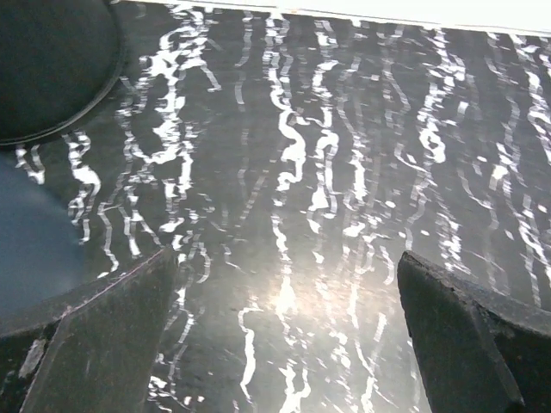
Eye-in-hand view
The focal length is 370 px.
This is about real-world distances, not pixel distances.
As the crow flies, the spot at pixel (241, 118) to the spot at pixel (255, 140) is 32 mm.
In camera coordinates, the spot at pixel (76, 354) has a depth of 76 mm.
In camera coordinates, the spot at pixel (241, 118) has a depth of 425 mm.
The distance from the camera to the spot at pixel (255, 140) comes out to 418 mm.
